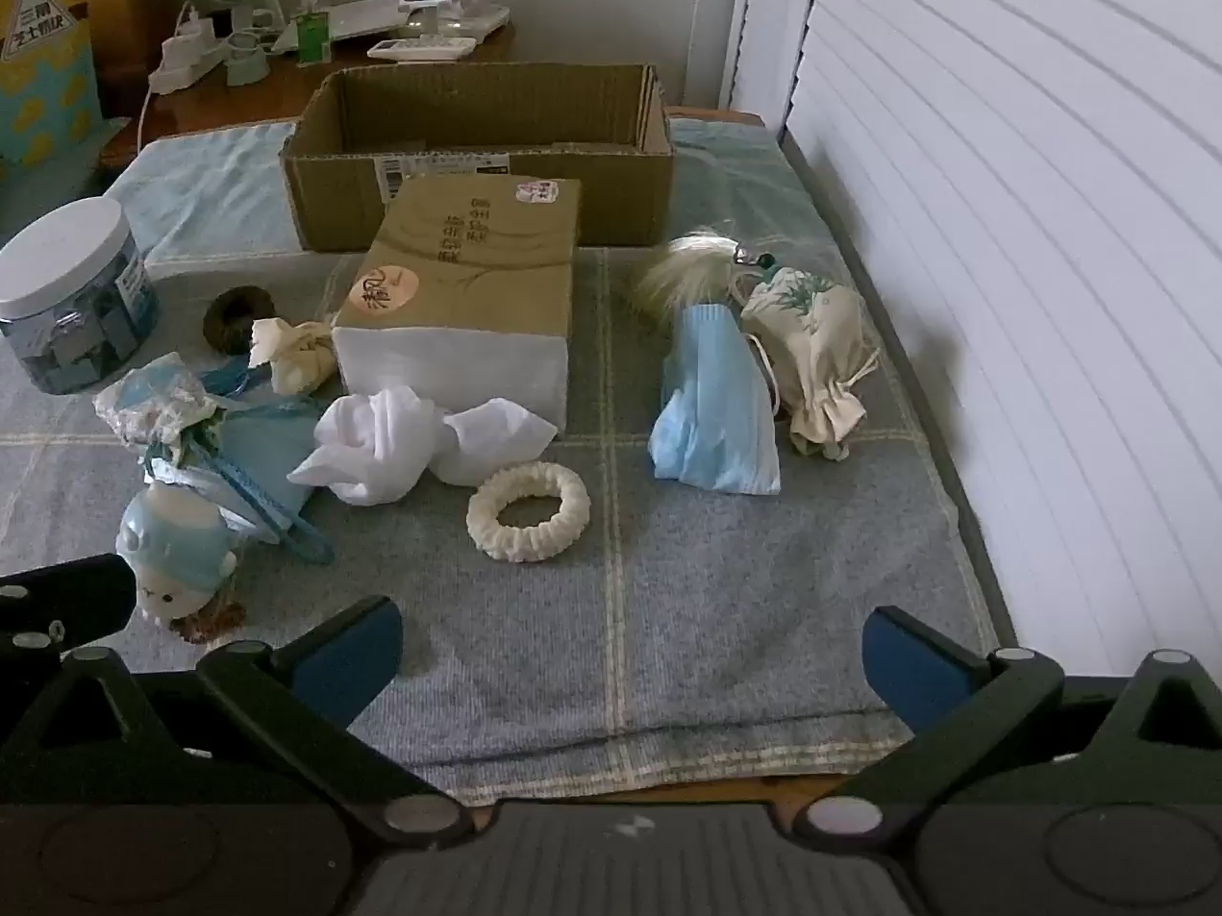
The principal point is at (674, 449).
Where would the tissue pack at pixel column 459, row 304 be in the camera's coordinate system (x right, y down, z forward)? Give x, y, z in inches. (-2.8, -2.2, 10.8)
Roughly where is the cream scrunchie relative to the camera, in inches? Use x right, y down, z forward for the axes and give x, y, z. (-1.9, 1.5, 10.2)
